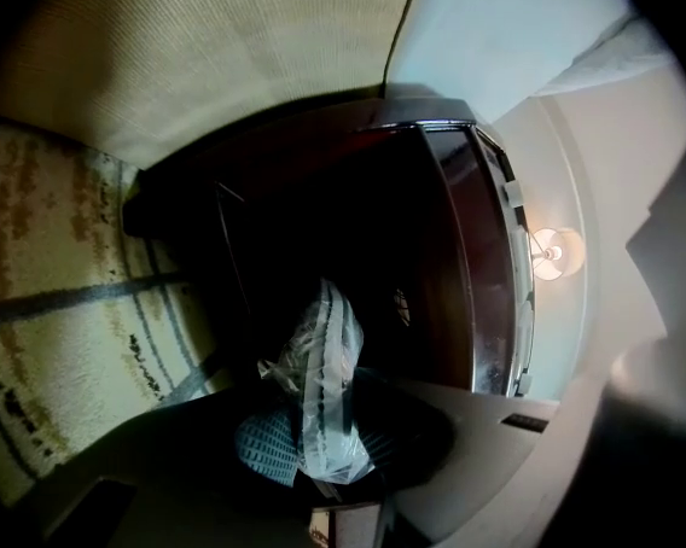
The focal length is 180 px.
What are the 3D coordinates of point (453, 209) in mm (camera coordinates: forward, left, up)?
(132, -89, 51)

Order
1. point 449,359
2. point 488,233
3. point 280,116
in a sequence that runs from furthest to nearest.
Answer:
point 449,359
point 488,233
point 280,116

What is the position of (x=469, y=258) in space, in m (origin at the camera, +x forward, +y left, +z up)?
(0.137, -0.104, 0.013)

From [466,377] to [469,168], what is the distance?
0.653 feet

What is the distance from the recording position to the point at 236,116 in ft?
0.382

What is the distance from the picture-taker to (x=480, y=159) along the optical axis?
131 mm

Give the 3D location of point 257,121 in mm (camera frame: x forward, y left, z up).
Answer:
(116, 67, 128)

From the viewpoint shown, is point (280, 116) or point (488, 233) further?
point (488, 233)

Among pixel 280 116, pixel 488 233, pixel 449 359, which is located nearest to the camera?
pixel 280 116

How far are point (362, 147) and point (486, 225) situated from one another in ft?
0.410

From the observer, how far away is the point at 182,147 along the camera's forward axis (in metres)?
0.119

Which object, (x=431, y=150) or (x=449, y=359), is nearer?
(x=431, y=150)

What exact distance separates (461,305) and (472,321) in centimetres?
1.7

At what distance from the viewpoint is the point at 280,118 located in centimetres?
11.1

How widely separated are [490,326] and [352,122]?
209mm

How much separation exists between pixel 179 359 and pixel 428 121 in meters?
0.331

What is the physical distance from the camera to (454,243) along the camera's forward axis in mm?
140

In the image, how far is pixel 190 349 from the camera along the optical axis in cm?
16.0

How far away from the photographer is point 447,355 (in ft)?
0.627

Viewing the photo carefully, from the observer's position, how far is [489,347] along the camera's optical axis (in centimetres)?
14.6

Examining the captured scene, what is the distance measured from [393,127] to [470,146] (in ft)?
0.243

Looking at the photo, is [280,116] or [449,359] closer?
[280,116]

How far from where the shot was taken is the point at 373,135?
13.1 centimetres
